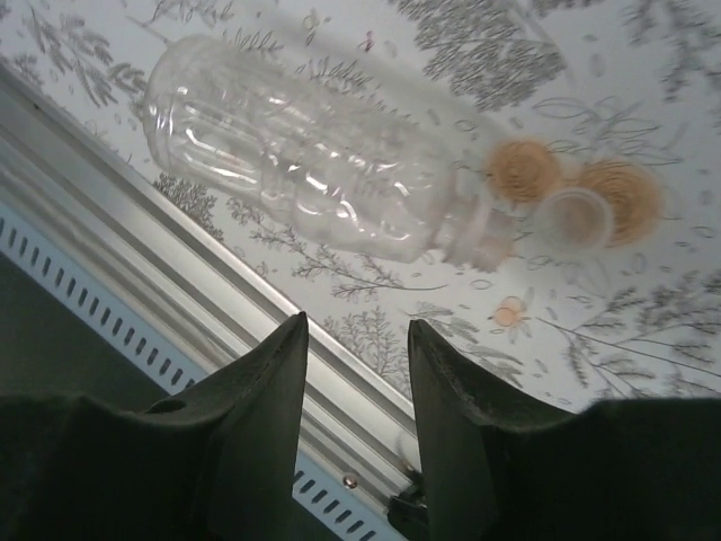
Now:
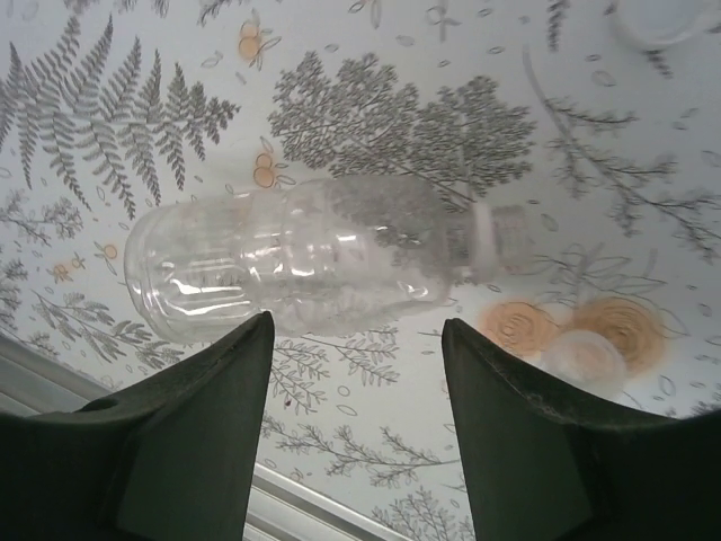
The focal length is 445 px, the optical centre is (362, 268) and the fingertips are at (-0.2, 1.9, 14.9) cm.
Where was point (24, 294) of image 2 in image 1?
[15, 2]
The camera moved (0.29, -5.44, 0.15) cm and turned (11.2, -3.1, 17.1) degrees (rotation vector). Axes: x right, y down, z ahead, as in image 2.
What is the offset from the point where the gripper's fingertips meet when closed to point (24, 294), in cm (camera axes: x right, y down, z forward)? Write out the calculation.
Same point in image 1: (15, 2)
Lens distortion: small
With the camera's turn undone = (15, 2) rotated by (-11.2, 3.1, -17.1) degrees = (30, 210)
Disparity in y = 210 − 294 = -84 px
Pixels from centre = 210 − 268 = -58 px
Depth = (focal length × move down − pixels from centre × move ahead) / disparity = (445 × (-5.44) − (-58) × 0.15) / (-84) = (-2420.8 − (-8.7)) / (-84) = -2412.1 / (-84) = 28.7 cm
Right of the camera ≈ -22.2 cm
Down from the camera ≈ 1.7 cm
Offset = (right, down, depth) − fingertips = (-22.2, 1.7, 28.7) − (-0.2, 1.9, 14.9) = (-22.0, -0.2, 13.8) cm
Between the fingers? no
